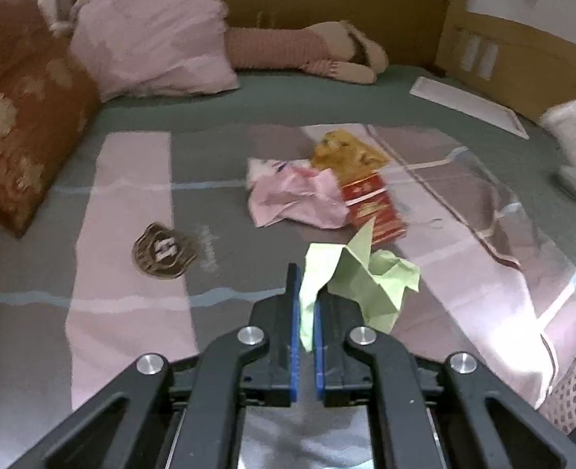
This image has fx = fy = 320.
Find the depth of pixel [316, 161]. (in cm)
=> From the lens, pixel [316, 161] is about 52.3 cm away.
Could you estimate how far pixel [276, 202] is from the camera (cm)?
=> The camera sees pixel [276, 202] at a depth of 41.1 cm.
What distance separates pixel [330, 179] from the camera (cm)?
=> The depth of pixel [330, 179] is 42.8 cm.
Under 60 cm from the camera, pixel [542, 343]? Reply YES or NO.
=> YES.
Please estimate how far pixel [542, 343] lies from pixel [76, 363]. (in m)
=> Measured point to point, pixel [542, 343] and pixel [76, 363] are 0.513 m apart.
